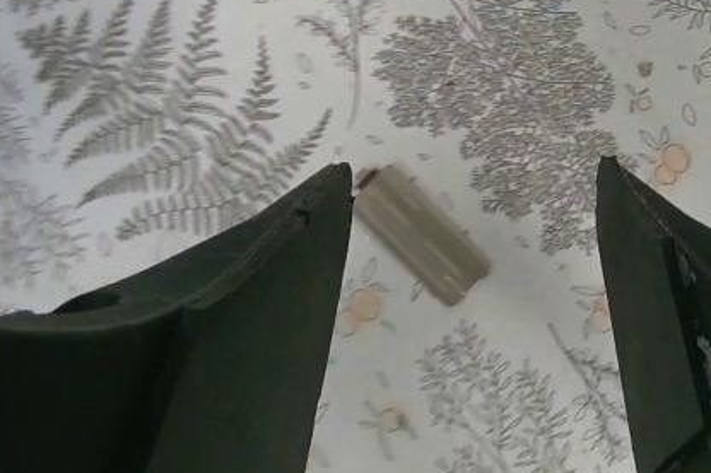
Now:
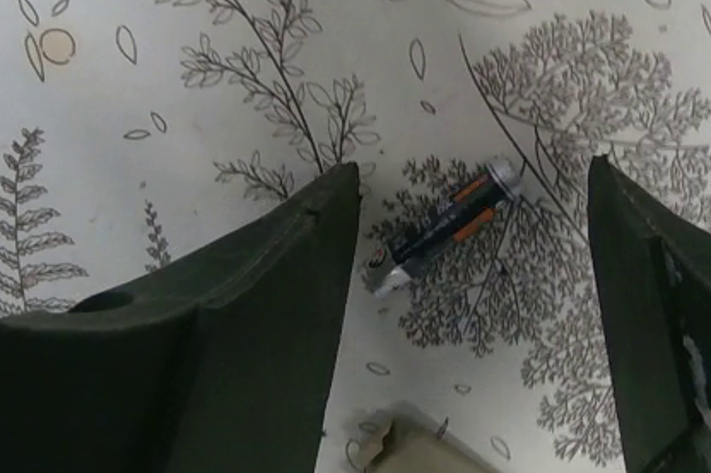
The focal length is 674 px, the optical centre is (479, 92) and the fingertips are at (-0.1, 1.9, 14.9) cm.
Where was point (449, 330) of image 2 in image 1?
[416, 118]
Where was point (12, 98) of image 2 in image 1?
out of view
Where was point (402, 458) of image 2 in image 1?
[383, 184]
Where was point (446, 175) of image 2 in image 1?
[418, 25]
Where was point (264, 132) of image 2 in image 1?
[323, 0]
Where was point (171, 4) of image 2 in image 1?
out of view
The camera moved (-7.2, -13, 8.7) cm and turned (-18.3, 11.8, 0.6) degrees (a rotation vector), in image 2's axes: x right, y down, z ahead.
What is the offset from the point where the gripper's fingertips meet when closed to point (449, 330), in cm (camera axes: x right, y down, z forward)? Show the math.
Match in image 1: (416, 118)
Lens distortion: small
Corrected for the turn = (416, 118) rotated by (18.3, -11.8, -0.6) degrees = (263, -105)
Parallax in y = -105 - 330 = -435 px
Pixels from centre = -105 - 92 = -197 px
Depth = (focal length · move down - pixels from centre · move ahead) / parallax = (674 · (-13) - (-197) · 8.7) / (-435) = (-8762 - (-1713.9)) / (-435) = -7048.1 / (-435) = 16.2 cm
Right of the camera = (x - centre x) · depth / focal length = (449 - 479) · 16.2 / 674 = -0.7 cm
Down from the camera = (y - centre y) · depth / focal length = (330 - 92) · 16.2 / 674 = 5.7 cm
From the fingertips = (right, down, depth) - fingertips = (-0.7, 5.7, 16.2) - (-0.1, 1.9, 14.9) = (-0.6, 3.8, 1.3) cm
Between the fingers? no
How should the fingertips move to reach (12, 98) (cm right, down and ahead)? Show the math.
Match in image 1: out of view, so can't triangulate
Depth by eye ≈ 14.1 cm
Right of the camera = (x - centre x) · depth / focal length = (12 - 479) · 14.1 / 674 = -9.8 cm
Down from the camera = (y - centre y) · depth / focal length = (98 - 92) · 14.1 / 674 = 0.1 cm
From the fingertips = (right, down, depth) - fingertips = (-9.8, 0.1, 14.1) - (-0.1, 1.9, 14.9) = (-9.7, -1.8, -0.8) cm
Between the fingers? no
